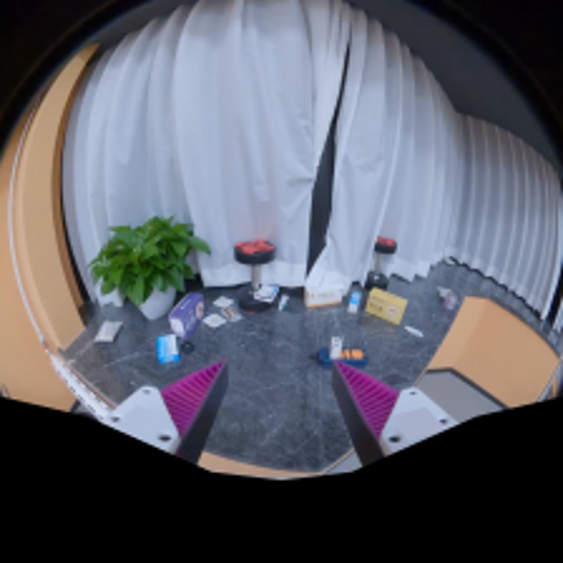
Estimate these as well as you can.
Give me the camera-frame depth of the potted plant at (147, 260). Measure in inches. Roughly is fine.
24 inches
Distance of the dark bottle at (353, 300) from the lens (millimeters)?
947 millimeters
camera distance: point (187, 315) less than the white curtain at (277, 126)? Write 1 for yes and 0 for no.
0
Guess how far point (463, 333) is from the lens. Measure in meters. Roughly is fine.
1.35 meters
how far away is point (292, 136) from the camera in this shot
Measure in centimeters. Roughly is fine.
63 centimeters
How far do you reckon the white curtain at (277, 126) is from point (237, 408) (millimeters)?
857 millimeters
